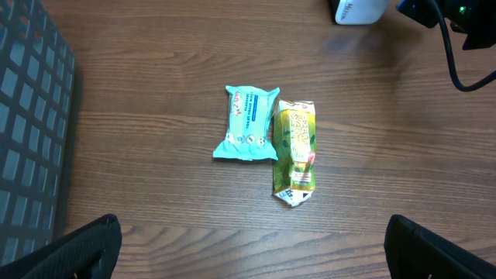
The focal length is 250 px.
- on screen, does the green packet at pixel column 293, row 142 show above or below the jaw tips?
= above
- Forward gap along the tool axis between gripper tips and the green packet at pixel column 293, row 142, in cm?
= 21.6
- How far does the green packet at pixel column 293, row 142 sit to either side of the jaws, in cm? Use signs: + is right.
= +5.6
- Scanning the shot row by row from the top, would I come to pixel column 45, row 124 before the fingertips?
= yes
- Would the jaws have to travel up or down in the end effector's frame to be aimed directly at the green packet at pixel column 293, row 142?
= down
